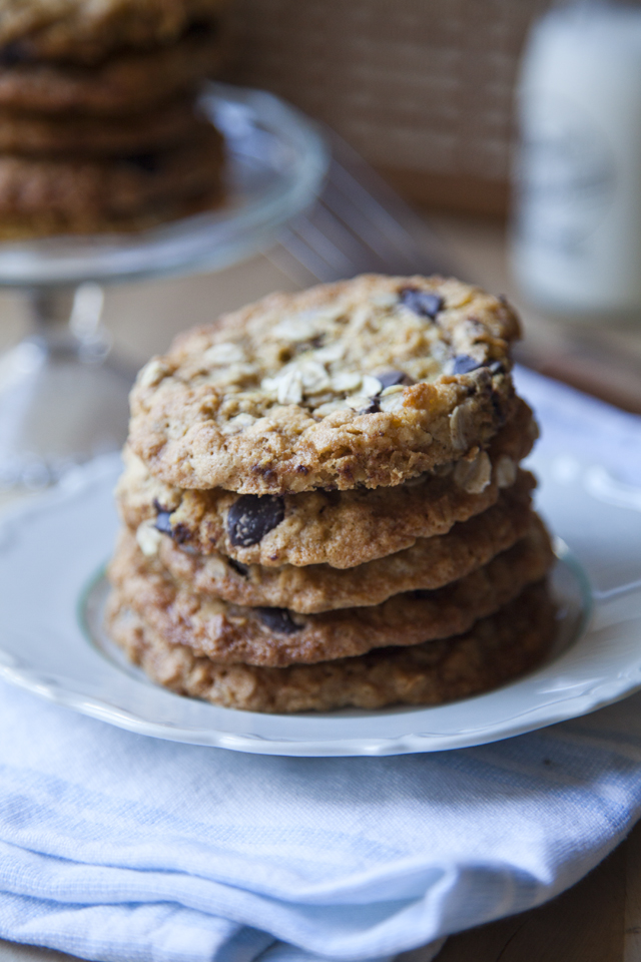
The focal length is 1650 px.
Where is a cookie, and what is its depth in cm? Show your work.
Pixel: (361, 673)
Endpoints: (129, 658), (547, 652)
Apparent span = √((547 - 129)² + (658 - 652)²) = 418 px
Real span ≈ 8.6 cm
Depth = focal length · real span / apparent span = 1650 · 8.6 / 418 = 33.9 cm
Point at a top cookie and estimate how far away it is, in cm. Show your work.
Pixel: (328, 389)
Endpoints: (132, 428), (508, 350)
Apparent span = √((508 - 132)² + (428 - 350)²) = 384 px
Real span ≈ 7.9 cm
Depth = focal length · real span / apparent span = 1650 · 7.9 / 384 = 33.9 cm
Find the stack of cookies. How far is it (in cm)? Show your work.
Pixel: (333, 504)
Endpoints: (155, 678), (516, 324)
Apparent span = √((516 - 155)² + (678 - 324)²) = 506 px
Real span ≈ 10.3 cm
Depth = focal length · real span / apparent span = 1650 · 10.3 / 506 = 33.6 cm
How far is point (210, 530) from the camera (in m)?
0.331
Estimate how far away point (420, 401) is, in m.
0.323
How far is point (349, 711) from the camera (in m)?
0.337
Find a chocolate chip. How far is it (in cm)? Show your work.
Pixel: (253, 518)
Endpoints: (229, 536), (281, 498)
Apparent span = √((281 - 229)² + (536 - 498)²) = 64 px
Real span ≈ 1.3 cm
Depth = focal length · real span / apparent span = 1650 · 1.3 / 64 = 33.5 cm
